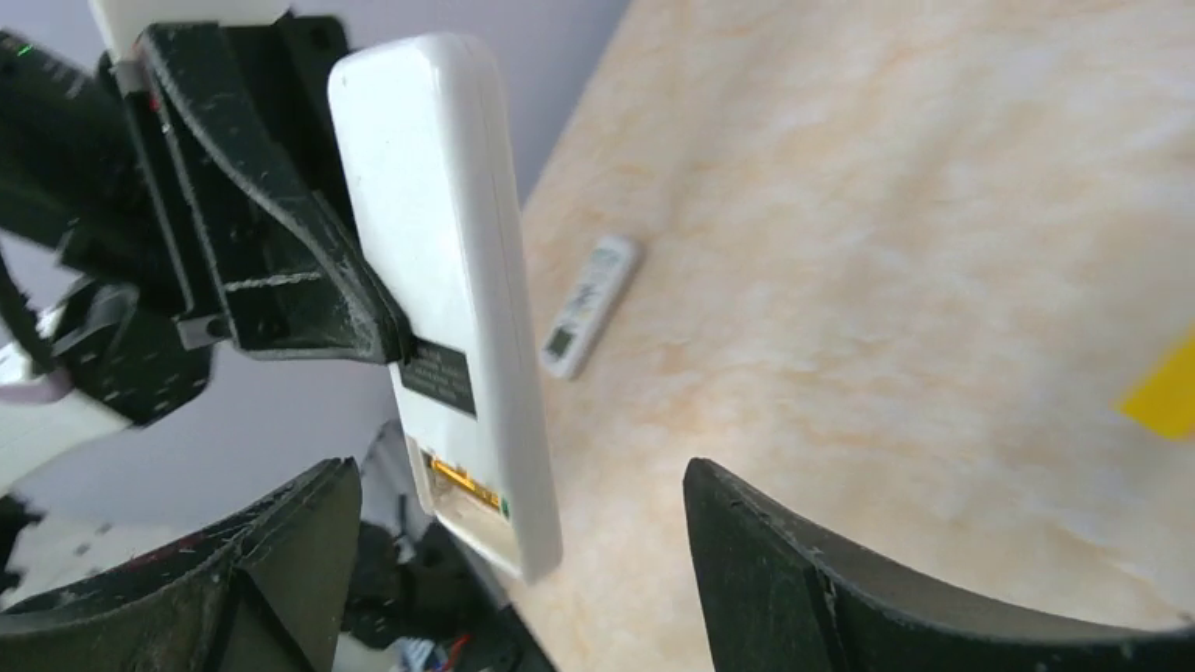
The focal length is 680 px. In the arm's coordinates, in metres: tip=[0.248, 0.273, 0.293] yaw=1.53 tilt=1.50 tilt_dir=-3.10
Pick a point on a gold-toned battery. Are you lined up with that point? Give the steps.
Gold-toned battery: pixel (464, 481)
Spot straight below the gripper: (983, 649)
Offset right in the picture ≈ -0.029 m
Offset up in the picture ≈ 0.011 m
Picture right, in the arm's axes = (cos(yaw), sin(yaw)) = (cos(1.53), sin(1.53)) = (0.041, 0.999)
Picture up, in the arm's axes = (-sin(yaw), cos(yaw)) = (-0.999, 0.041)
Move = offset right × picture right + offset up × picture up = -0.029 × (0.041, 0.999) + 0.011 × (-0.999, 0.041) = (-0.012, -0.029) m
Goal = tip + move = (0.248, 0.273) + (-0.012, -0.029) = (0.236, 0.244) m
Distance to move = √((-0.012)² + (-0.029)²) = 0.031 m
Lined up (within 0.02 m)? 0.031 ≥ 0.02, so no
